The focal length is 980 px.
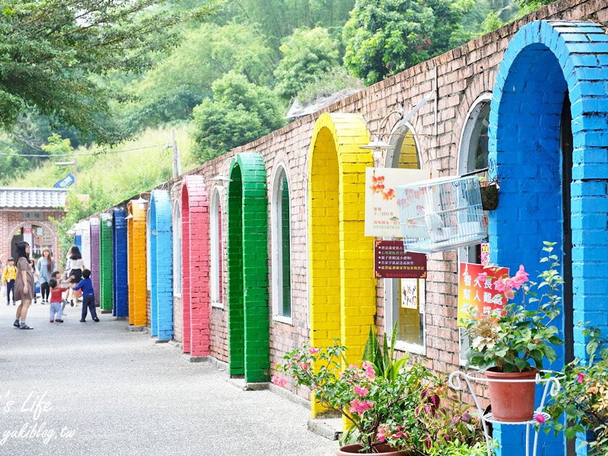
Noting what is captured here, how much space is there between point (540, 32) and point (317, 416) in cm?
498

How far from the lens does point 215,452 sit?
8.02 metres

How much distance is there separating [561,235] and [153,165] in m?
51.2

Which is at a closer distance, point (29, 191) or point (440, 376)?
point (440, 376)

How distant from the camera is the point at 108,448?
827cm

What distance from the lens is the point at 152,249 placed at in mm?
19429

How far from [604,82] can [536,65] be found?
93cm

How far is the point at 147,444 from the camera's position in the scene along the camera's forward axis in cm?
846

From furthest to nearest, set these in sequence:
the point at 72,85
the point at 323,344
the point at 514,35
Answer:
1. the point at 72,85
2. the point at 323,344
3. the point at 514,35

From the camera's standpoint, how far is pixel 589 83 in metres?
4.75

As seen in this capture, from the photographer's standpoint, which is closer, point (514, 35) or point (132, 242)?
point (514, 35)

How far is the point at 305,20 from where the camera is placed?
210 ft

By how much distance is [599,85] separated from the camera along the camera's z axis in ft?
15.6

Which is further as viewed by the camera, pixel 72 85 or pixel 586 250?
pixel 72 85

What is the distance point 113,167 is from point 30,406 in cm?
5515

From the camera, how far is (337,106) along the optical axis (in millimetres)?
9769

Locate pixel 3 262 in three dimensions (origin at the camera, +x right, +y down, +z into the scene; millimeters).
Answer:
(-14568, 1659, 47353)

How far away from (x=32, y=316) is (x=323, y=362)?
18.4 m

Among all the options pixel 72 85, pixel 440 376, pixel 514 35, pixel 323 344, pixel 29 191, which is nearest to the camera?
pixel 514 35

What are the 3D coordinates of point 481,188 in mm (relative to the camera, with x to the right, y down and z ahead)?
(1073, -240, 5935)

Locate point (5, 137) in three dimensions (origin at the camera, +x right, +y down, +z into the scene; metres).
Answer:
(-22.87, -6.96, 74.69)

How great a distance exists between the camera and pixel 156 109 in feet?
206

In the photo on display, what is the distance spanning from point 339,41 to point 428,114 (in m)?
45.7
